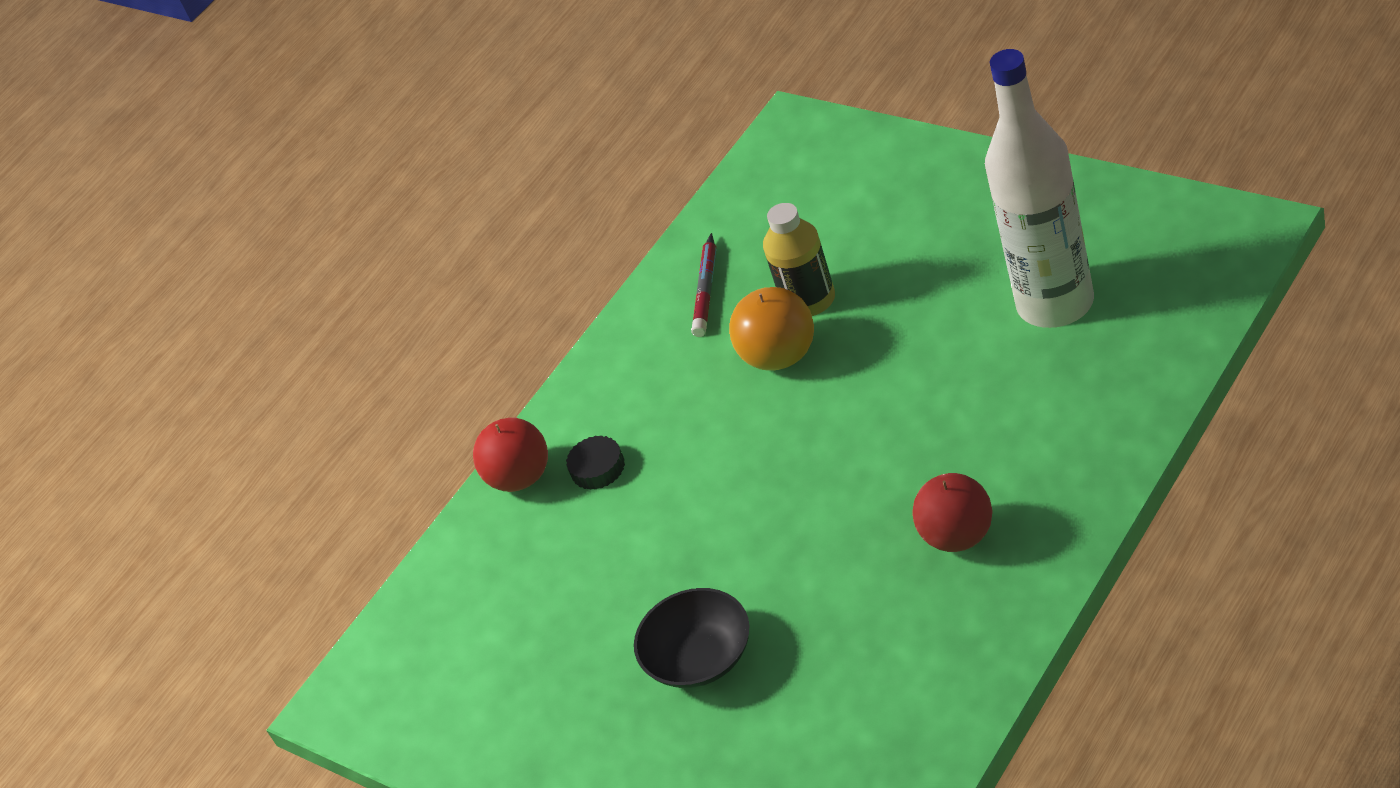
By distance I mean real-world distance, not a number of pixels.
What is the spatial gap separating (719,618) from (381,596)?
1.142ft

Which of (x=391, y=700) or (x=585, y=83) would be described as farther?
(x=585, y=83)

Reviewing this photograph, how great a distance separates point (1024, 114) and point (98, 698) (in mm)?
1833

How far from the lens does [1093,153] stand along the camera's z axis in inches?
137.71

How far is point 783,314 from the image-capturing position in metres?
2.170

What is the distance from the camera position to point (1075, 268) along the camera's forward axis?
2122mm

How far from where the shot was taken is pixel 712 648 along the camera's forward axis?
6.565ft

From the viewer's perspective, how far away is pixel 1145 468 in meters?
2.020

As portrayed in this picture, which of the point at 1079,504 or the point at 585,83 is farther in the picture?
the point at 585,83

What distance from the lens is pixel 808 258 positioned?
220.8 cm

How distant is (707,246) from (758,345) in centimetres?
21.1

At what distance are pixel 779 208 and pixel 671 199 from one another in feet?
4.882

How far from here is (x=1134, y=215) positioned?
2.240 meters

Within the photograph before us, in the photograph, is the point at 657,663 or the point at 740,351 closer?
the point at 657,663

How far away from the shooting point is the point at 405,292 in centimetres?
369.0

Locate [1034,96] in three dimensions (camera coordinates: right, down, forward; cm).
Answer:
(53.7, -47.7, 362.3)

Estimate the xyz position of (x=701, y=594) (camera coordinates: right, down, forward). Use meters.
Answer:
(0.001, 0.179, 2.017)

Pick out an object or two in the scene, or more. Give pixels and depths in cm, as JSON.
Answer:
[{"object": "bowl", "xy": [692, 637], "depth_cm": 201.5}]
